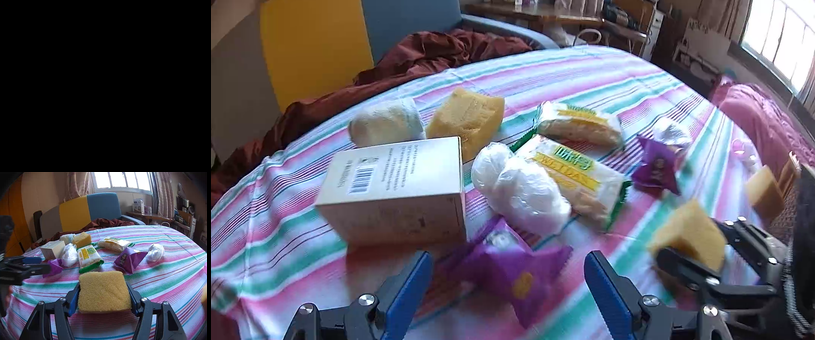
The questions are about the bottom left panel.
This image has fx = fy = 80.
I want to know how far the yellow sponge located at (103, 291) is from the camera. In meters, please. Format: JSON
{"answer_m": 0.087}
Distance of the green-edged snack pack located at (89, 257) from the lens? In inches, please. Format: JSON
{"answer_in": 6.8}
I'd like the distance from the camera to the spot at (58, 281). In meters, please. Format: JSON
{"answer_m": 0.152}
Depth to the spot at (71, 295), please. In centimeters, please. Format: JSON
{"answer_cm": 7.9}
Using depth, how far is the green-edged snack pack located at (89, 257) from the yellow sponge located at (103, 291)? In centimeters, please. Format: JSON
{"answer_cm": 10.2}
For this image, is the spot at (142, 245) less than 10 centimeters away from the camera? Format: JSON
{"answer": false}
